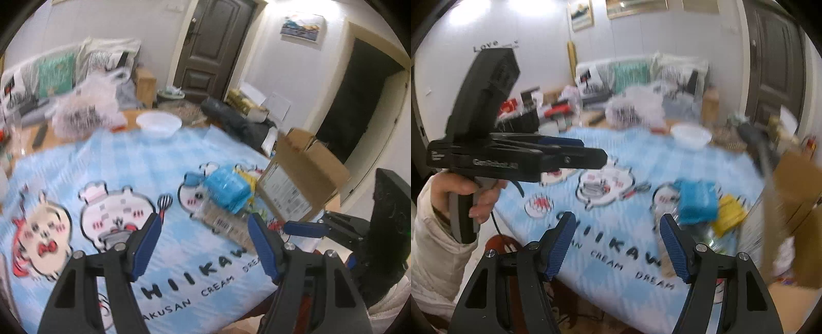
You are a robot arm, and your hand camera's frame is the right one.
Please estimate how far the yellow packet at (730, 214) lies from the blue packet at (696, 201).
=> 94 mm.
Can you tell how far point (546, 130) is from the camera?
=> 547 mm.
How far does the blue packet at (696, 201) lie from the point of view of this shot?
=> 238 mm.
